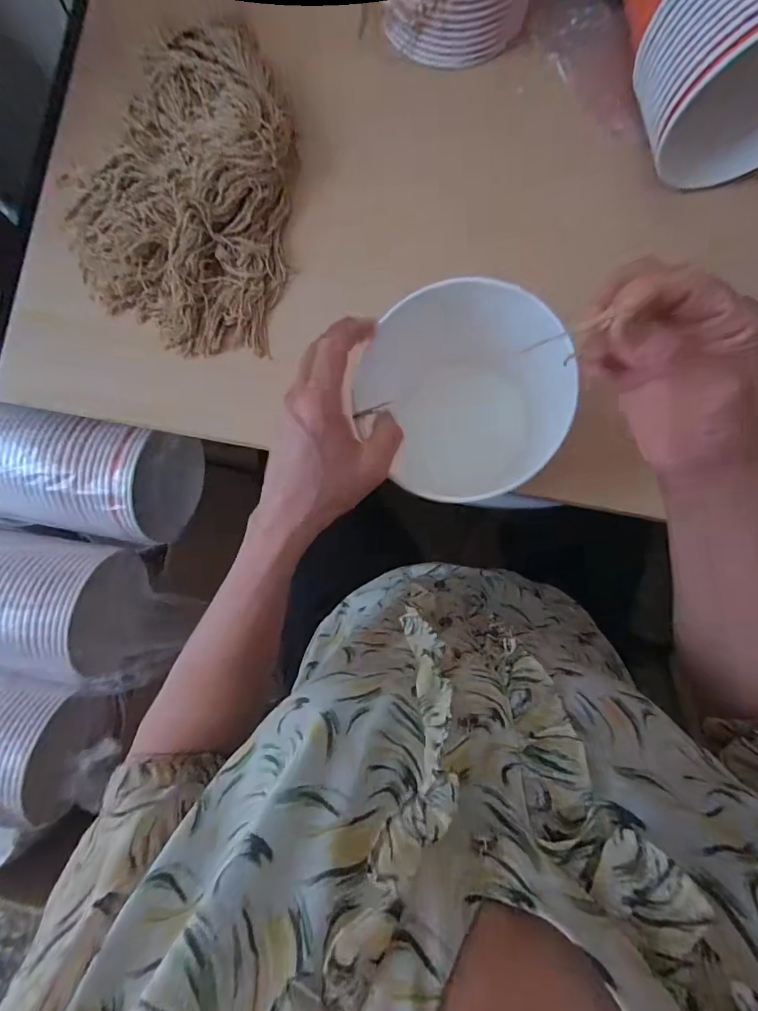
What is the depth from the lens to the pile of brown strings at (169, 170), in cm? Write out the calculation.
Opposite edges: (188, 27), (188, 357)
True size across the line of sight: about 35.1 cm
Size in pixels = 357 - 27 = 330 px
Focal length: about 450 px
Distance = focal length * true size / size in pixels = 450 * 35.1 / 330 = 47.9 cm
